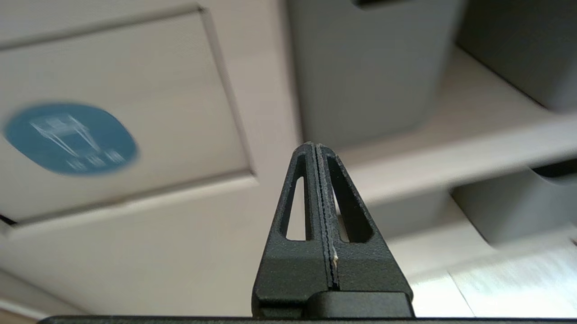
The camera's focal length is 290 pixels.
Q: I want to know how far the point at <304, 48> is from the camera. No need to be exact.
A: Close to 15 inches.
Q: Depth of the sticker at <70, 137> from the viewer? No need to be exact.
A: Roughly 11 inches from the viewpoint.
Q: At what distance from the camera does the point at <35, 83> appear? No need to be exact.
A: The point at <35, 83> sits about 9 inches away.
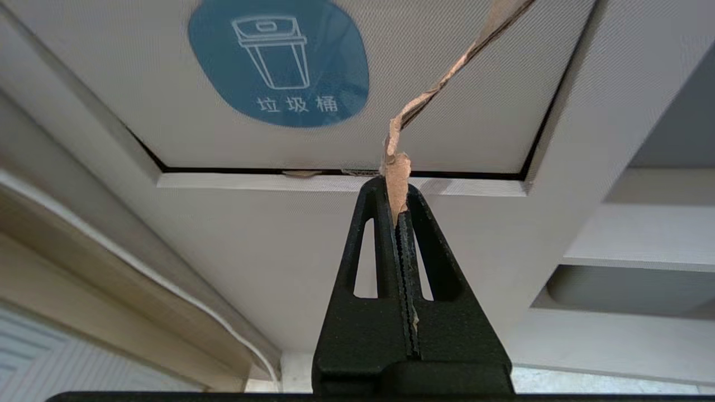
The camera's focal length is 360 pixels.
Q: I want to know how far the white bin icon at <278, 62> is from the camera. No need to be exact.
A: Close to 8 inches.
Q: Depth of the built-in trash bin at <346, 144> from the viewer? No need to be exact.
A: Roughly 10 inches from the viewpoint.
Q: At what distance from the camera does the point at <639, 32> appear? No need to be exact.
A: The point at <639, 32> sits about 6 inches away.
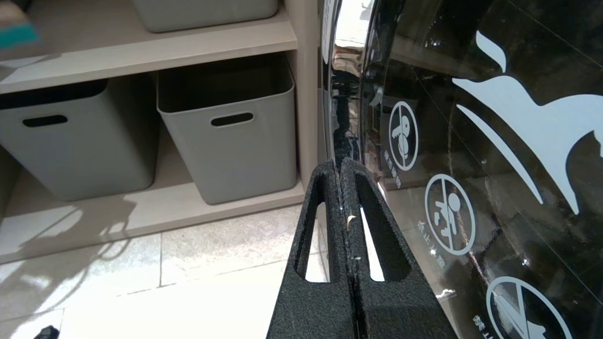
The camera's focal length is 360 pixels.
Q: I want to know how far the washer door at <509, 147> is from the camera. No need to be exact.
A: Close to 7 inches.
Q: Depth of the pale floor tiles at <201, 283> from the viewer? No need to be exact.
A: Roughly 31 inches from the viewpoint.
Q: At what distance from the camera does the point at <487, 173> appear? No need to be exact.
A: The point at <487, 173> sits about 8 inches away.
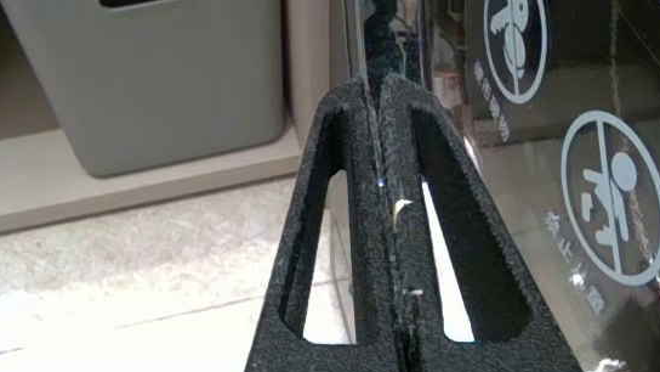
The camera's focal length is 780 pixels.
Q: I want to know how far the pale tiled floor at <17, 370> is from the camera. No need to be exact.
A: Close to 31 inches.
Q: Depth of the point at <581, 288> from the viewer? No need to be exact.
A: Roughly 10 inches from the viewpoint.
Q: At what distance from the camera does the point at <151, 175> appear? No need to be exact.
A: The point at <151, 175> sits about 35 inches away.
